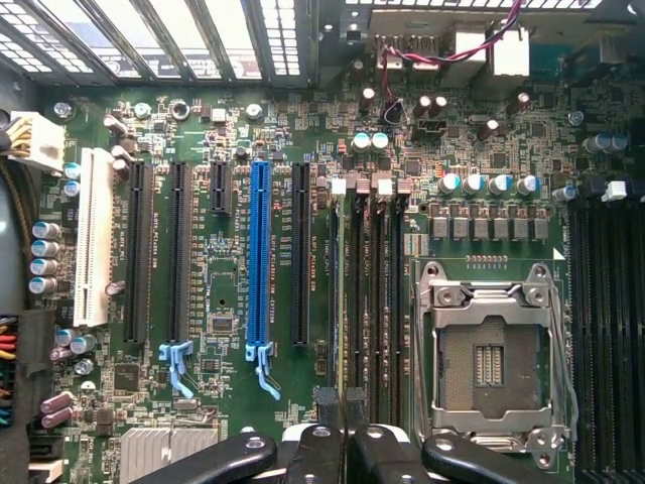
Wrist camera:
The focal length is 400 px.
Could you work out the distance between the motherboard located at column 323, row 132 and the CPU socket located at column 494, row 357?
14 cm
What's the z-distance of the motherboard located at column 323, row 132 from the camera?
21 cm
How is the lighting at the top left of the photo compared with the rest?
The top left is very bright, with light coming through the vents and slot openings.
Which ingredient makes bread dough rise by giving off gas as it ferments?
Yeast
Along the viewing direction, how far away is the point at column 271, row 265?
20 cm
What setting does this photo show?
The inside of a computer case
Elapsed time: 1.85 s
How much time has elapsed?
The elapsed time is 1.85 seconds.
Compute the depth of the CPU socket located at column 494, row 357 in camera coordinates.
20 cm
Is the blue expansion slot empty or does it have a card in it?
The blue expansion slot is empty.
